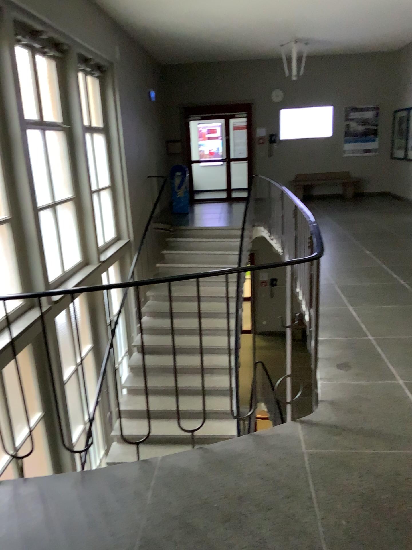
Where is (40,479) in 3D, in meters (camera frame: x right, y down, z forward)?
(-0.77, 0.98, 2.13)

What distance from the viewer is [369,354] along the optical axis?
3.25 metres

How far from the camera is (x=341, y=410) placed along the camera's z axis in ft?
8.47

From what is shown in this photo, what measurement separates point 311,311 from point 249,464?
59.4 inches

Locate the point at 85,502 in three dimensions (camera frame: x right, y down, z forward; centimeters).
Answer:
(-52, 102, 198)

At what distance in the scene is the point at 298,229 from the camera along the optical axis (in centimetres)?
426

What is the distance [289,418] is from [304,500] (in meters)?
0.59

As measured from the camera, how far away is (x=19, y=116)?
4125 mm

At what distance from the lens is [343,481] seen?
204 centimetres

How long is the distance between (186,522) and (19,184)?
3432mm

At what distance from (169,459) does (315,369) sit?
1.26 meters

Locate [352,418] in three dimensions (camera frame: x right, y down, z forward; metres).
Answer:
(0.81, 0.82, 2.49)

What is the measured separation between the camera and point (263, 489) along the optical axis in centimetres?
201

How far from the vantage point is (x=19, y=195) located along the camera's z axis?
168 inches

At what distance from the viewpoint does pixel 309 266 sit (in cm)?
345

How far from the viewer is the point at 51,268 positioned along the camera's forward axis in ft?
15.5
